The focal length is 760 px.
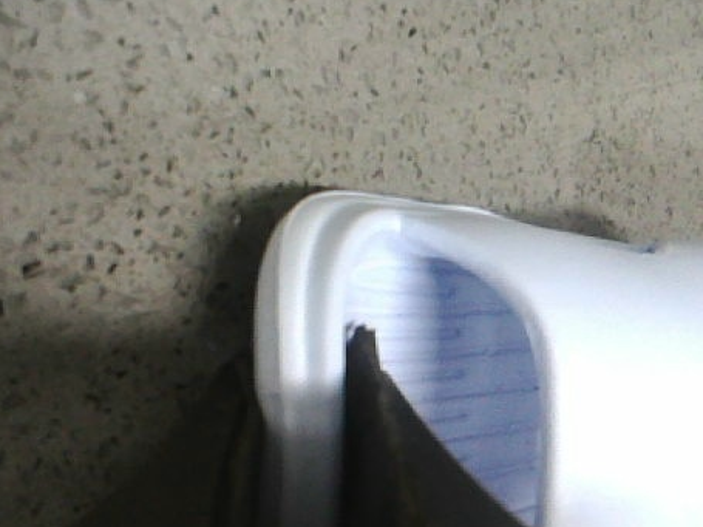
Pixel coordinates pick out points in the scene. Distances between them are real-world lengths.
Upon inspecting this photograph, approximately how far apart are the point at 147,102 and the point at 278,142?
27 millimetres

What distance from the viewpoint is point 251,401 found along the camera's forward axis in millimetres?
108

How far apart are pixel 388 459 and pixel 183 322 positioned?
5.0 cm

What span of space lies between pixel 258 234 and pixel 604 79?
5.29 inches

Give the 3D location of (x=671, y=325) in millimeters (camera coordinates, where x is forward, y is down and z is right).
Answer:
(148, 12, 60)

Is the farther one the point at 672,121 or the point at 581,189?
the point at 672,121

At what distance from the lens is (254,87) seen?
0.454 ft

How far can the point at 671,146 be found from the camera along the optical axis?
0.25 m

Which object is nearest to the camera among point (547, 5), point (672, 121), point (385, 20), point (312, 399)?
point (312, 399)

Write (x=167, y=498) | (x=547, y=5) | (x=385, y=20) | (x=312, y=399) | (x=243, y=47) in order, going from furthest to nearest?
(x=547, y=5), (x=385, y=20), (x=243, y=47), (x=312, y=399), (x=167, y=498)

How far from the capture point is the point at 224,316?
132 mm

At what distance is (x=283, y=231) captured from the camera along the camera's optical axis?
13.3cm

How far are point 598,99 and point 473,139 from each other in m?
0.06

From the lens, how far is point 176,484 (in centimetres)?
8.1

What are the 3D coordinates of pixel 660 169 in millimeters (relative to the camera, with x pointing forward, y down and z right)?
(245, -30, 97)

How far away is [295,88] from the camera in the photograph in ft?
0.48

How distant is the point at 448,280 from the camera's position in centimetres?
15.6

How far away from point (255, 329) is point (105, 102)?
44 millimetres

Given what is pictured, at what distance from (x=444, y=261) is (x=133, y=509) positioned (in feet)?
0.30

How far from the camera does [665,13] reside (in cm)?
25.2

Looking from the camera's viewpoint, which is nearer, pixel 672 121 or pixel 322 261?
pixel 322 261

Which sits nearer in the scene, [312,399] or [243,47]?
[312,399]

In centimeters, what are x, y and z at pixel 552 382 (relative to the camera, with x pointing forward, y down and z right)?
(13.3, 2.0, 3.4)
